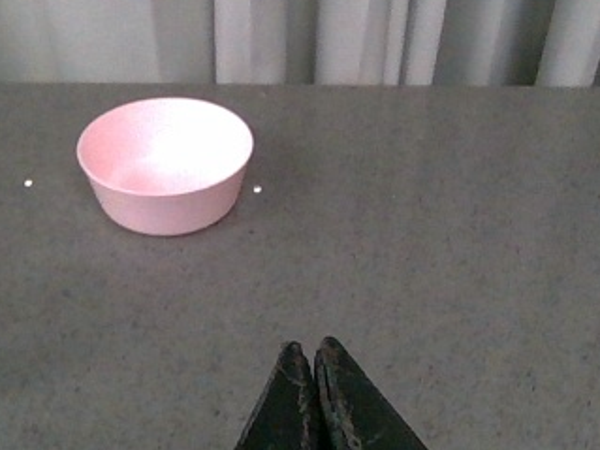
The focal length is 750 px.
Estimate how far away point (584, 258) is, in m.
0.487
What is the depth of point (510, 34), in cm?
67.5
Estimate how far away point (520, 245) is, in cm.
50.0
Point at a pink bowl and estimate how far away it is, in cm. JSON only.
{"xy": [162, 162], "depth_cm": 56.8}
